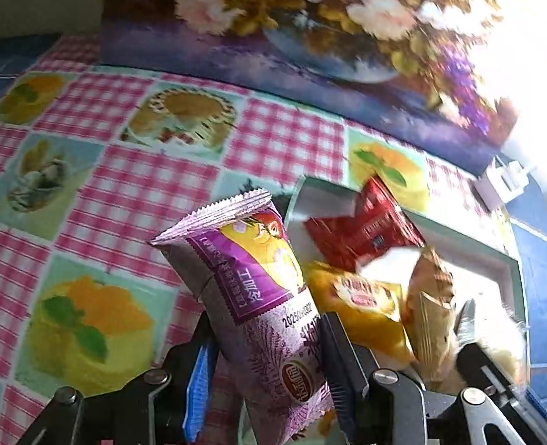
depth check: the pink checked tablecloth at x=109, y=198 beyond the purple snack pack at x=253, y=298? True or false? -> true
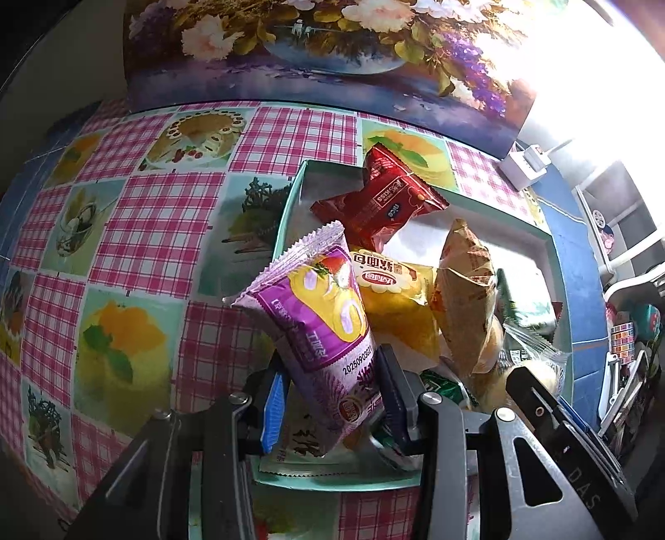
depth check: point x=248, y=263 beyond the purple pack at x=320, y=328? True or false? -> true
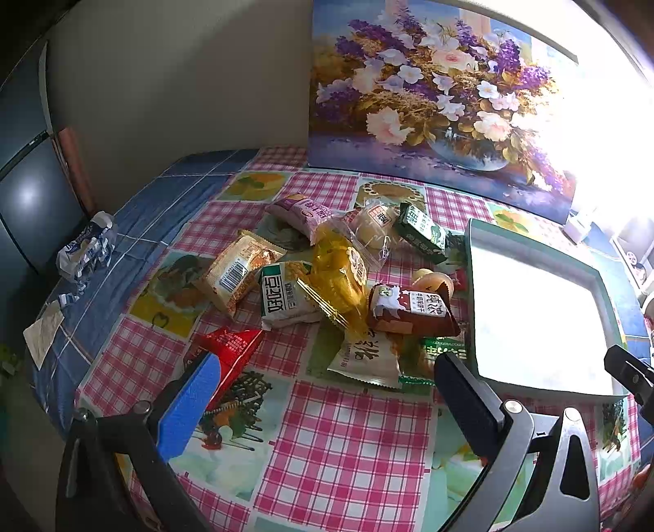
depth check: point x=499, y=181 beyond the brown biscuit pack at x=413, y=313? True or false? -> true
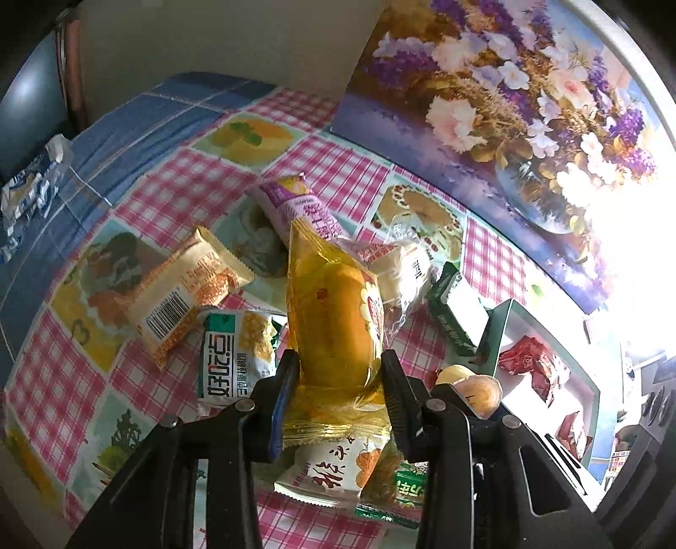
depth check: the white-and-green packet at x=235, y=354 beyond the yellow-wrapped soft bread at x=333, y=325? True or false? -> true
